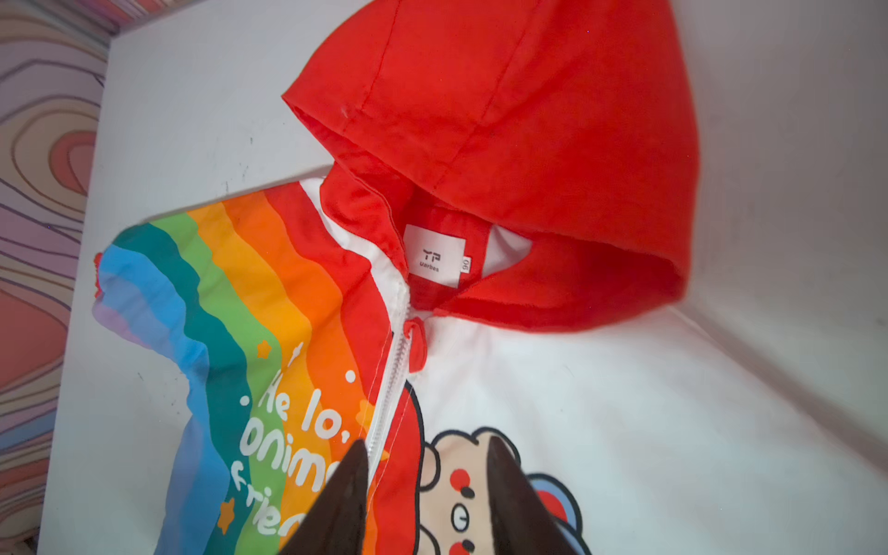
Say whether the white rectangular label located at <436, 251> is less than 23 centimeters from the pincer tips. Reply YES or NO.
YES.
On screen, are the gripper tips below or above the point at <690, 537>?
Above.
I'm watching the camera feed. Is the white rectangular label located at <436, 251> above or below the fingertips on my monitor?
Above.
